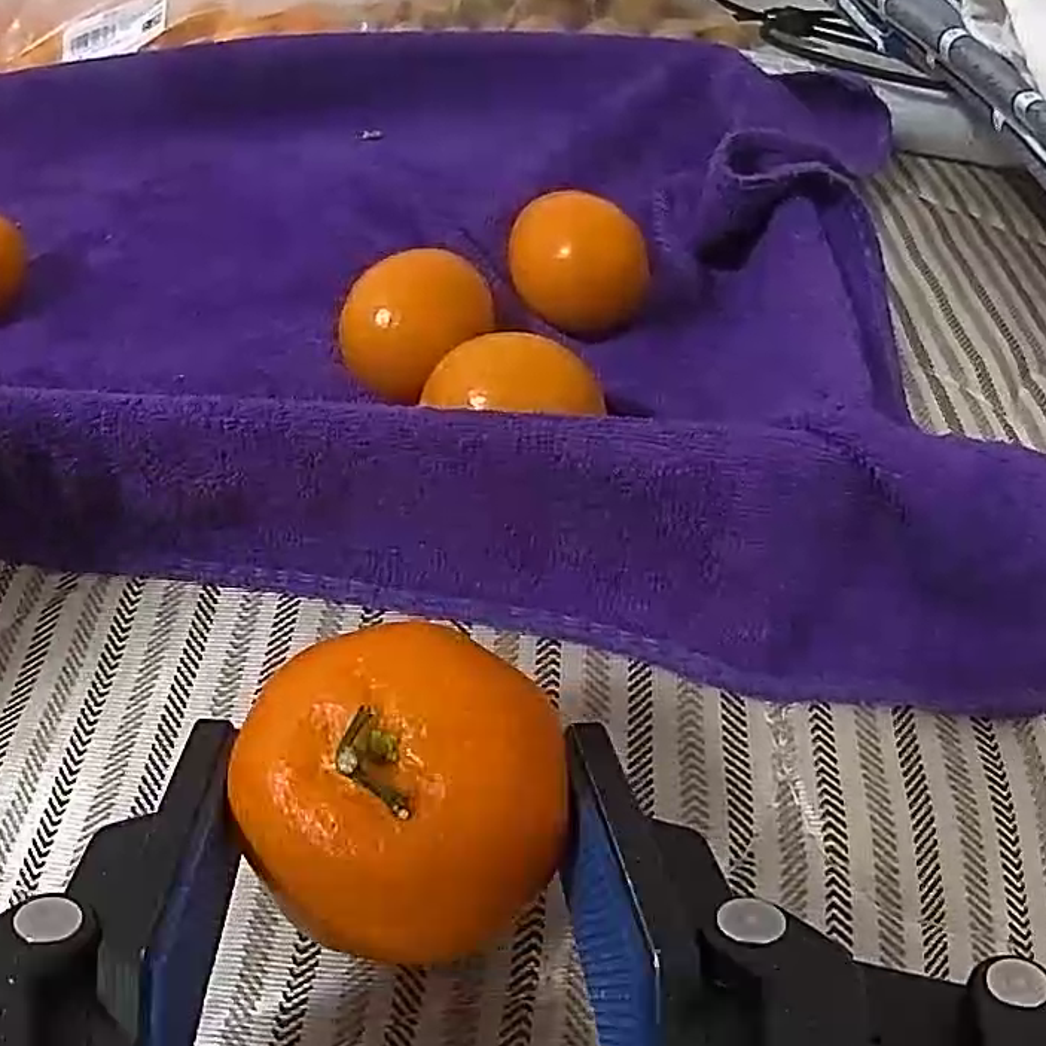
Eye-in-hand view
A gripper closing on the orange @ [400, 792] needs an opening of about 3.9 centimeters.
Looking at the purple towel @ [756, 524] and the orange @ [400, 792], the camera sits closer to the orange.
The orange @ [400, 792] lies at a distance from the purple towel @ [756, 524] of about 7.3 centimeters.
